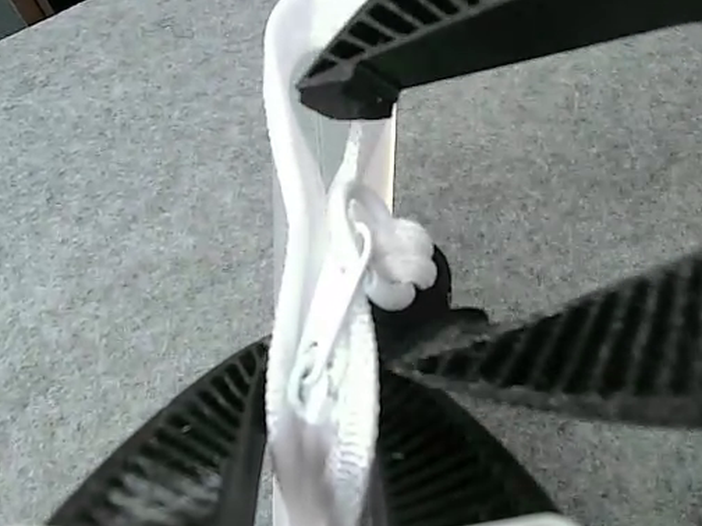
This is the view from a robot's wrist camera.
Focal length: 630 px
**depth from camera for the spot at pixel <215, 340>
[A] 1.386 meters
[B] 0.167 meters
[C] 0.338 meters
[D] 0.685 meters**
[C]

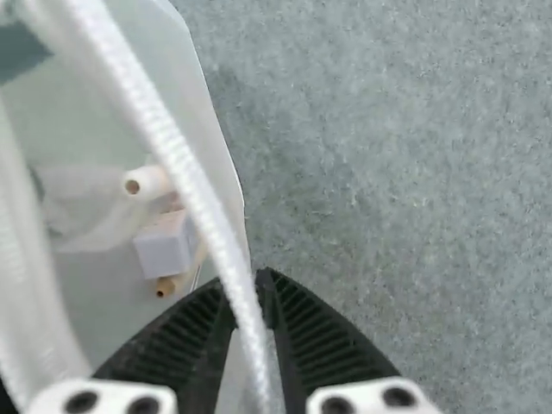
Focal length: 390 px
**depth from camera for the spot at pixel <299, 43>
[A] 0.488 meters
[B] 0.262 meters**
[B]

